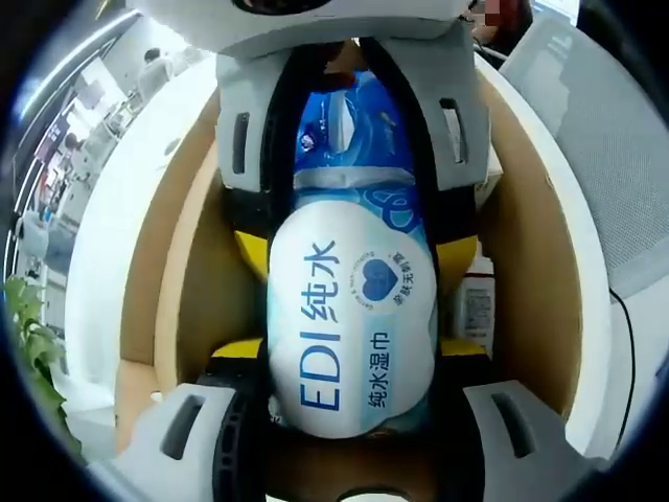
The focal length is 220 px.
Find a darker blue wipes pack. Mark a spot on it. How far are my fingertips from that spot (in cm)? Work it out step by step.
Where the fingertips would meet: pixel (339, 328), depth ≈ 12.4 cm
Darker blue wipes pack: pixel (351, 281), depth ≈ 8.8 cm
Forward = object depth - fingertip depth = 8.8 - 12.4 = -3.6 cm
Right of the fingertips ≈ 0.6 cm
Down from the fingertips ≈ -3.5 cm
Distance = √(forward² + right² + down²) = √((-3.6)² + 0.6² + (-3.5)²) = 5.1 cm
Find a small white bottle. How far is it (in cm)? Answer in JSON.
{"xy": [475, 295], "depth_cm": 10.7}
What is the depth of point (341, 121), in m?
0.128
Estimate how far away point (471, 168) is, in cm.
6.7
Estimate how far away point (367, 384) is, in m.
0.075
